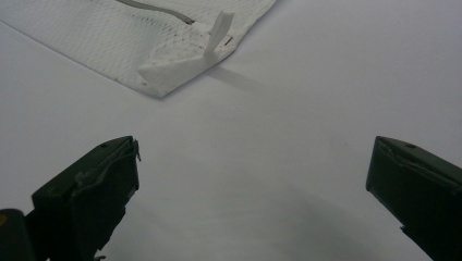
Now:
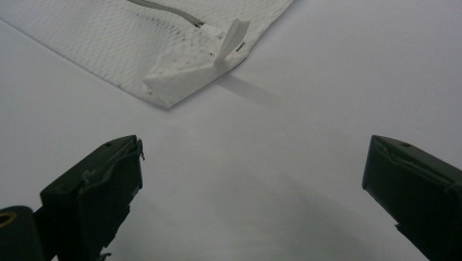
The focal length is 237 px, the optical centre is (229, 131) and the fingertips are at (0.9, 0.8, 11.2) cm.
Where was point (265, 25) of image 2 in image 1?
[252, 21]
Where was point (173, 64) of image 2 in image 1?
[166, 56]
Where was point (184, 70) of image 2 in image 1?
[176, 61]
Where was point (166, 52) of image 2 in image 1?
[159, 46]
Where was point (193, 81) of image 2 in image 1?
[184, 71]
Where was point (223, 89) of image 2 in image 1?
[214, 80]
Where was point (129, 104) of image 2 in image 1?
[125, 96]
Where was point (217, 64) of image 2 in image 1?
[206, 56]
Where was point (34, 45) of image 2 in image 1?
[36, 45]
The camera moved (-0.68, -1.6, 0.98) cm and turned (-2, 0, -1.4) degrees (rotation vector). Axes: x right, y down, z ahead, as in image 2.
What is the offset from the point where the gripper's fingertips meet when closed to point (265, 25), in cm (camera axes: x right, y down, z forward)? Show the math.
Same point in image 1: (252, 21)
Lens distortion: small
With the camera's turn undone = (252, 21) rotated by (2, 0, 1.4) degrees = (255, 11)
Disparity in y = 11 - 25 = -14 px
Pixels from centre = 11 - 131 = -120 px
Depth = (focal length * move down - pixels from centre * move ahead) / disparity = (237 * (-1.6) - (-120) * 0.98) / (-14) = (-379.2 - (-117.6)) / (-14) = -261.6 / (-14) = 18.7 cm
Right of the camera = (x - centre x) * depth / focal length = (265 - 229) * 18.7 / 237 = 2.8 cm
Down from the camera = (y - centre y) * depth / focal length = (25 - 131) * 18.7 / 237 = -8.4 cm
Offset = (right, down, depth) - fingertips = (2.8, -8.4, 18.7) - (0.9, 0.8, 11.2) = (1.9, -9.2, 7.5) cm
Would the fingertips close on that exact spot? no
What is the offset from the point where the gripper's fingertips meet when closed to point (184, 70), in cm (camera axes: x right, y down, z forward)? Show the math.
Same point in image 1: (176, 61)
Lens distortion: small
With the camera's turn undone = (176, 61) rotated by (2, 0, 1.4) degrees = (177, 51)
Disparity in y = 51 - 70 = -19 px
Pixels from centre = 51 - 131 = -80 px
Depth = (focal length * move down - pixels from centre * move ahead) / disparity = (237 * (-1.6) - (-80) * 0.98) / (-19) = (-379.2 - (-78.4)) / (-19) = -300.8 / (-19) = 15.8 cm
Right of the camera = (x - centre x) * depth / focal length = (184 - 229) * 15.8 / 237 = -3.0 cm
Down from the camera = (y - centre y) * depth / focal length = (70 - 131) * 15.8 / 237 = -4.1 cm
Offset = (right, down, depth) - fingertips = (-3.0, -4.1, 15.8) - (0.9, 0.8, 11.2) = (-3.9, -4.9, 4.6) cm
Would the fingertips close on that exact spot? no
